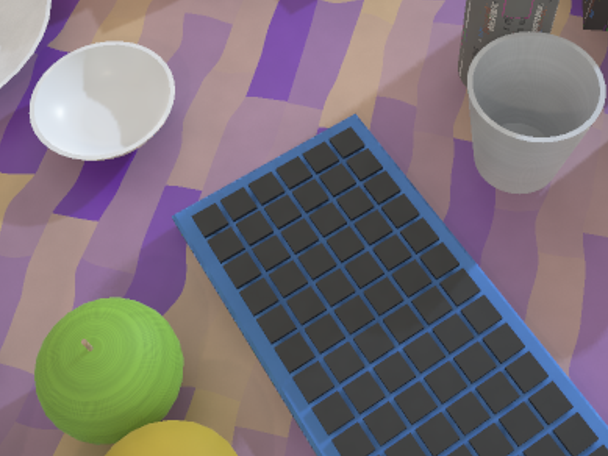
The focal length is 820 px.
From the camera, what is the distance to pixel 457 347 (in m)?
0.432

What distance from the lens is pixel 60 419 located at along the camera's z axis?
40.1 centimetres

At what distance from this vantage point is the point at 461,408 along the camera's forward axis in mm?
417

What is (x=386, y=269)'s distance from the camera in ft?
1.502

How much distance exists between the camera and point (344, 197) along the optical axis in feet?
1.566

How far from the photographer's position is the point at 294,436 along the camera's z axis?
17.15 inches

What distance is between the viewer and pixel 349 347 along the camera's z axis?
43.7 centimetres

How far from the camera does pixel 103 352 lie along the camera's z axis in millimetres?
395
